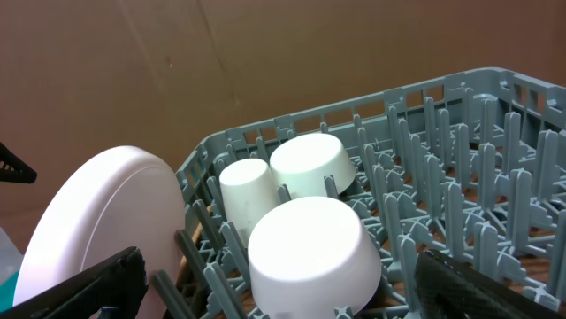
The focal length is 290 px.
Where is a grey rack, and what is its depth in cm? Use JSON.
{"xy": [482, 131], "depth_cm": 40.8}
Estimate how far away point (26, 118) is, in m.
0.64
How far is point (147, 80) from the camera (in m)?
0.58
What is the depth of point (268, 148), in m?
0.52
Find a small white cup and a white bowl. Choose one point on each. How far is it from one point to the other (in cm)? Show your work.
Small white cup: at (248, 186), depth ≈ 30.3 cm
White bowl: at (313, 255), depth ≈ 21.1 cm
Offset in the image plane ≈ 7.1 cm
Depth offset = 30.3 - 21.1 = 9.2 cm
Straight-line distance = √(offset in the image plane² + depth offset²) = √(7.1² + 9.2²) = 11.6 cm
